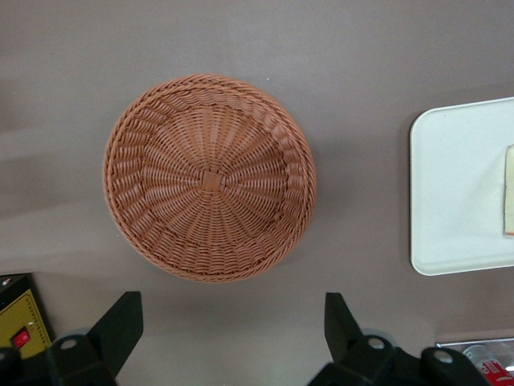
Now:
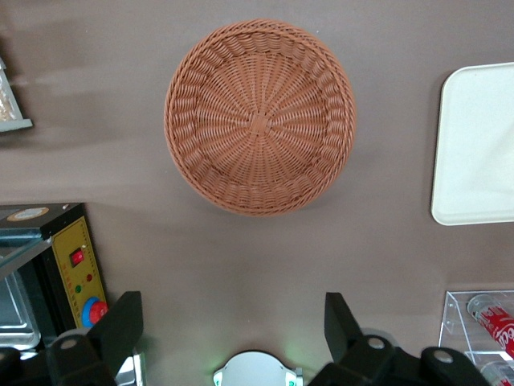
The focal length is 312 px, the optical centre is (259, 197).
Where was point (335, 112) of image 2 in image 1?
[293, 166]
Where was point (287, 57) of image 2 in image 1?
[236, 109]
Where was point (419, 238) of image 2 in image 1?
[401, 289]
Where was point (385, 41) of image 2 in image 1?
[343, 85]
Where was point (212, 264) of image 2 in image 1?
[178, 330]
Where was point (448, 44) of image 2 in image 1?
[412, 85]
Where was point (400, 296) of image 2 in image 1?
hidden
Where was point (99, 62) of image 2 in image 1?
[31, 124]
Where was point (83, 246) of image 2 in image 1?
[30, 323]
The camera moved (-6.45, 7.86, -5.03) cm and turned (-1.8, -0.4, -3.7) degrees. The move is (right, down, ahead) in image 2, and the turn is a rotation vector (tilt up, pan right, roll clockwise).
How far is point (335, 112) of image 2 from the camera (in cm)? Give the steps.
Match in image 1: (293, 166)
Lens distortion: small
With the camera's turn undone = (293, 166) rotated by (1.8, 0.4, 3.7) degrees = (298, 158)
Disparity in y = 158 − 112 = 46 px
Pixels from centre = 158 − 197 = -39 px
Depth = (focal length × move down − pixels from centre × move ahead) / disparity = (312 × 7.86 − (-39) × (-5.03)) / 46 = (2452.32 − 196.17) / 46 = 2256.15 / 46 = 49.0 cm
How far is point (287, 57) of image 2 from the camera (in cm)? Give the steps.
Match in image 1: (236, 109)
Lens distortion: small
With the camera's turn undone = (236, 109) rotated by (1.8, 0.4, 3.7) degrees = (244, 97)
Disparity in x = 244 − 287 = -43 px
Pixels from centre = 244 − 259 = -15 px
Depth = (focal length × move right − pixels from centre × move ahead) / disparity = (312 × (-6.45) − (-15) × (-5.03)) / (-43) = (-2012.4 − 75.45) / (-43) = -2087.85 / (-43) = 48.6 cm
